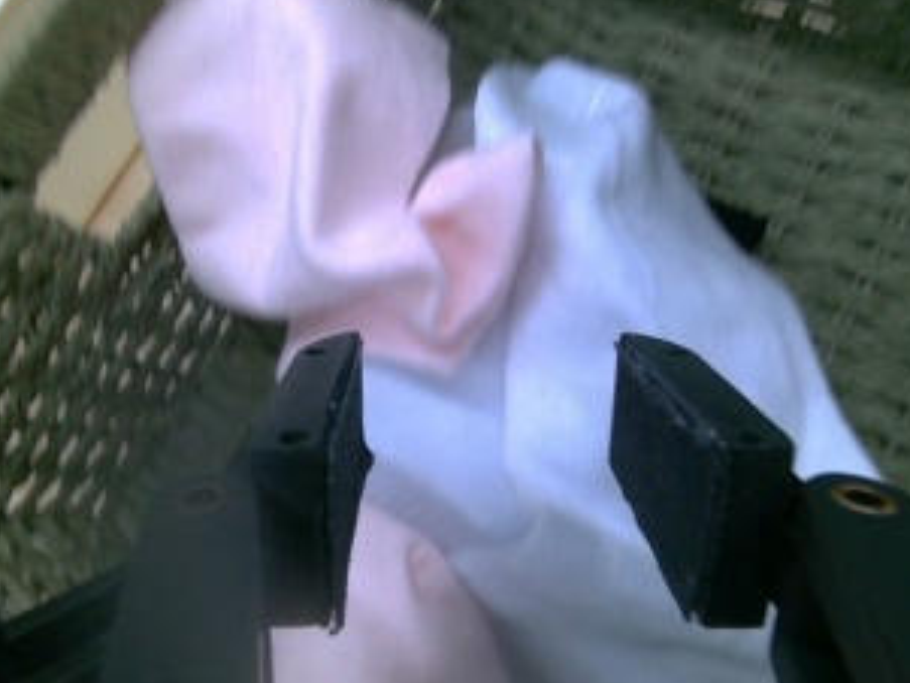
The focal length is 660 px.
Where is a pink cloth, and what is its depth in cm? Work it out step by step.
Location: (291, 83)
Endpoints: (146, 40), (505, 291)
Span in the image = √((505 − 146)² + (291 − 40)²) = 438 px
Actual span ≈ 9.8 cm
Distance = focal length × actual span / span in the image = 660 × 9.8 / 438 = 14.8 cm
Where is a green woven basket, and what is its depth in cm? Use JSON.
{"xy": [1, 352], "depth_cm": 15.5}
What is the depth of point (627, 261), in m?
0.140
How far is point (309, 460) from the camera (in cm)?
7.1
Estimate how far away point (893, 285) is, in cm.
17.5
